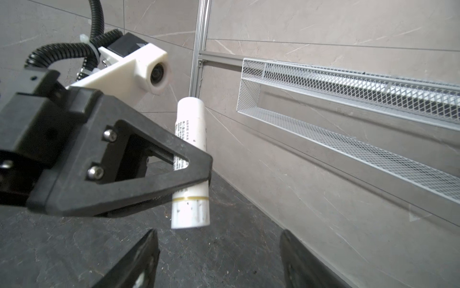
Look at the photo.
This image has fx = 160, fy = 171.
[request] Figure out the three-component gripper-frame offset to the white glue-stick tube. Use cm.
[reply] 1.7 cm left, 1.4 cm up, 1.3 cm forward
